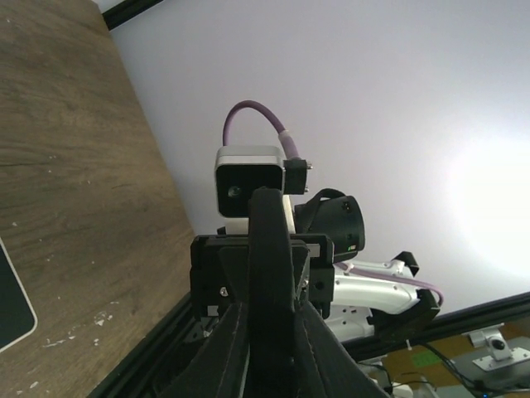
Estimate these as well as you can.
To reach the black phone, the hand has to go left.
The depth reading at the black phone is 33.9 centimetres.
